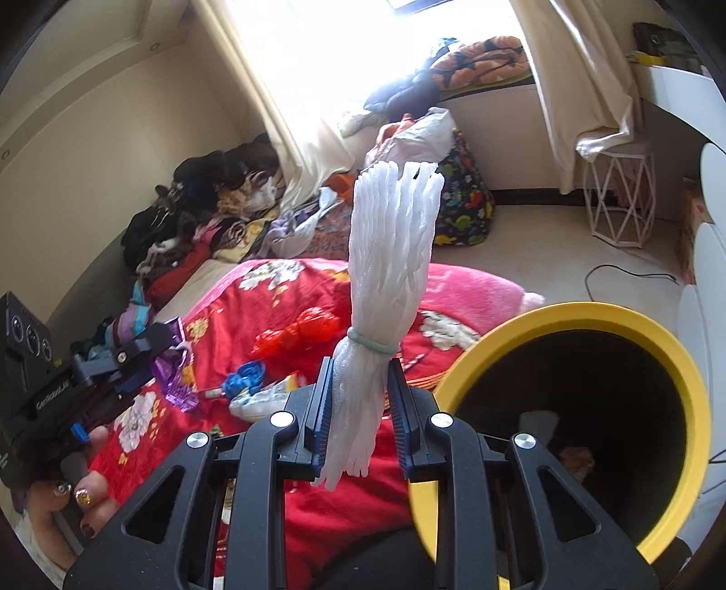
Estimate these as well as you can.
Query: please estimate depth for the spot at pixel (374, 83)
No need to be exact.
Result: 135 cm
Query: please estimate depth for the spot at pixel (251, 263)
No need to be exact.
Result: 89 cm
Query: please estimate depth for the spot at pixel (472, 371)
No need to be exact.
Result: 23 cm
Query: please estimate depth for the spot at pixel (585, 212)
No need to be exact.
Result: 97 cm
